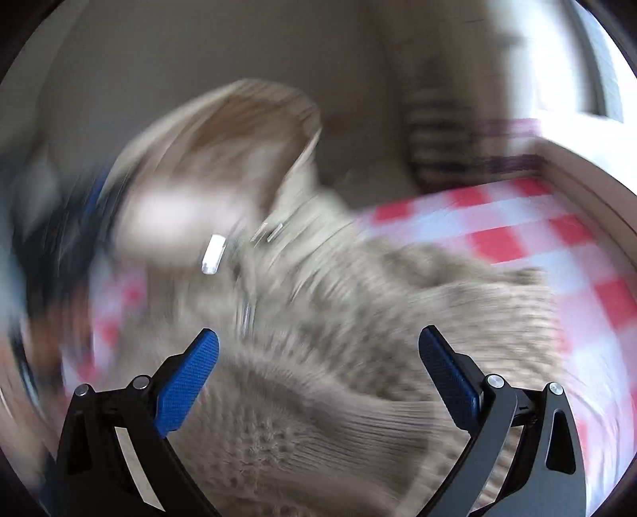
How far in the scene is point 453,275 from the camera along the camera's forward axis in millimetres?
191

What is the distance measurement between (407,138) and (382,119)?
137 mm

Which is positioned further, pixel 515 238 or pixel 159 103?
pixel 159 103

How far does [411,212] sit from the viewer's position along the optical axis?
32.0cm

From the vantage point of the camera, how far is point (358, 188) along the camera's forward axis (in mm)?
843

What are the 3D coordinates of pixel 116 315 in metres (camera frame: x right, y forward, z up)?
(-0.488, 0.434, -0.124)

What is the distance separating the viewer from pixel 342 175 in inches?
39.50

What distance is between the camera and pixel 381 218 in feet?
1.11

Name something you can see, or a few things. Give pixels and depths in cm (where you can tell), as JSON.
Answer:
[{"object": "red-and-white checked bedsheet", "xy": [498, 231], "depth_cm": 22.4}, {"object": "beige knitted jacket", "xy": [319, 338]}]

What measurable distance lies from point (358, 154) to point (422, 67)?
1.745 ft

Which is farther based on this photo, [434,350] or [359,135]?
[359,135]

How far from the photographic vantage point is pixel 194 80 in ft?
2.61

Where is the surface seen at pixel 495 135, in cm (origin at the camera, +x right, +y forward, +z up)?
(26.8, 26.7, 19.7)

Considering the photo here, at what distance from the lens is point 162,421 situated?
0.171 ft

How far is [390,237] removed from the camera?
29.7 centimetres

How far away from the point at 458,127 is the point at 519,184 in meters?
0.36

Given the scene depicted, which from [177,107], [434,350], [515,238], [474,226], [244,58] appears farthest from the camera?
[177,107]

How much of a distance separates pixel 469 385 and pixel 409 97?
0.79 meters
